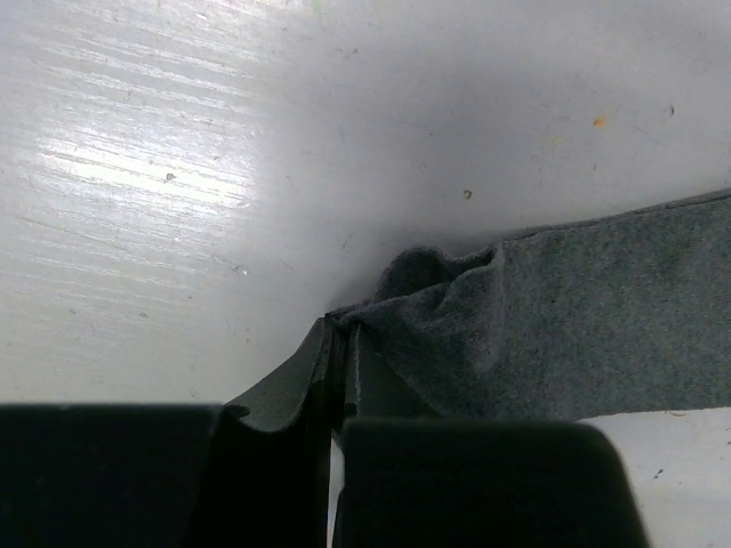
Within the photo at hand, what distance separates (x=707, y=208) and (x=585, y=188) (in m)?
0.04

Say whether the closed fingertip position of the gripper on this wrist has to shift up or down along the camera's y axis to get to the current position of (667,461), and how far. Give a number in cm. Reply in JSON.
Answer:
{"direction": "down", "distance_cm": 6.7}

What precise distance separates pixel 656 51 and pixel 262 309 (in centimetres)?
14.0

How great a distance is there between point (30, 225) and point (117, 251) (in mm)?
25

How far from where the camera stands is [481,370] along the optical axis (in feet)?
0.53

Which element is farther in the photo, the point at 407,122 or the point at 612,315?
the point at 612,315

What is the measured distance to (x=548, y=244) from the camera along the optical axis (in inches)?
5.73

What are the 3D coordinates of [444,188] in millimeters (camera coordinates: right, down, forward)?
(25, -27, 137)

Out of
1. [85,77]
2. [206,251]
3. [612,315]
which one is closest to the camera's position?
[85,77]

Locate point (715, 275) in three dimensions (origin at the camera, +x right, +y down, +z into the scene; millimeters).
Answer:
(122, 0, 154)

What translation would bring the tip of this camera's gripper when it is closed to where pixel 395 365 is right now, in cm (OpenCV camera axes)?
(1.7, 1.4, 1.0)

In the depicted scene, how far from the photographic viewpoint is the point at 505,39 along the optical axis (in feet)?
0.39

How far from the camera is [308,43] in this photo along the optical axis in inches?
4.56

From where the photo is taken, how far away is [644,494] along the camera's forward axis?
211 millimetres

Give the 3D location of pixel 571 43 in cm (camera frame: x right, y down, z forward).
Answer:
(5.7, -6.4, 12.1)

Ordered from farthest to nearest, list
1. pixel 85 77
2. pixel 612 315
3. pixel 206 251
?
pixel 612 315
pixel 206 251
pixel 85 77

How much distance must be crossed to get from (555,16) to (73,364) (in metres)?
0.18

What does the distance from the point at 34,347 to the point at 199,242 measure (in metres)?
0.07

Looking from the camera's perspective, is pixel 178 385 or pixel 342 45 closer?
pixel 342 45

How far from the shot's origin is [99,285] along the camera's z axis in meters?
0.14

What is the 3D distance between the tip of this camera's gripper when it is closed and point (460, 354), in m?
0.04

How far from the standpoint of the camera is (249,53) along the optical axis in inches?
4.55

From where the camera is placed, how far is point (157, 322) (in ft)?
0.49

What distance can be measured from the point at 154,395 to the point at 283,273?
0.07 m

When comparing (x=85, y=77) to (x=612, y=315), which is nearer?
(x=85, y=77)

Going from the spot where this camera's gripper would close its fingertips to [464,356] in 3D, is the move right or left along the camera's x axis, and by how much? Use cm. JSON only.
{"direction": "right", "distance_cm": 4.1}

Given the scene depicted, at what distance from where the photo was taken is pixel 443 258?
0.472 feet
